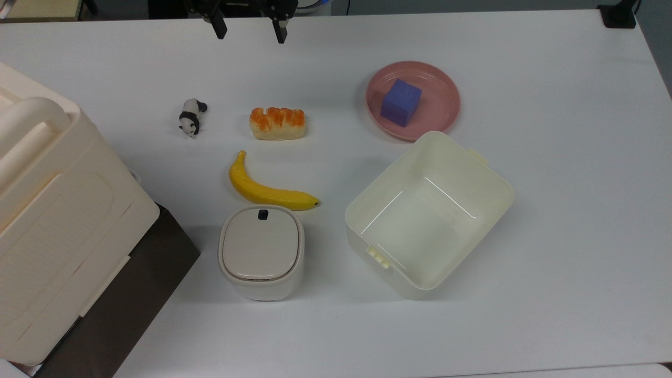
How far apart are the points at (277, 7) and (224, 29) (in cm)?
10.3
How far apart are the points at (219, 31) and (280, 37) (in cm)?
9.1
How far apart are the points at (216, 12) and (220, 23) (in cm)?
1.7
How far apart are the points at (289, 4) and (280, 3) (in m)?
0.021
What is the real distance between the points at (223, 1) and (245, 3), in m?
0.031
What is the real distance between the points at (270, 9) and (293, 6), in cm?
3.1
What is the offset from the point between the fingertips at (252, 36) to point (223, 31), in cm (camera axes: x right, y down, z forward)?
-4.2, -0.9, 0.7
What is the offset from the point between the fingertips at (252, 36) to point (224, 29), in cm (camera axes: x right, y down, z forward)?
-4.1, -1.4, 1.0
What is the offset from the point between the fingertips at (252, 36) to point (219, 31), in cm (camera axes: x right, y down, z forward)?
-4.5, -0.5, -0.6
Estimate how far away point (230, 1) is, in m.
0.599
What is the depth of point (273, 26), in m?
0.617
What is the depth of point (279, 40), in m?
0.637
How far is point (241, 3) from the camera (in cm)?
59.6
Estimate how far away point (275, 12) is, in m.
0.603
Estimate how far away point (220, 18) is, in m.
0.652
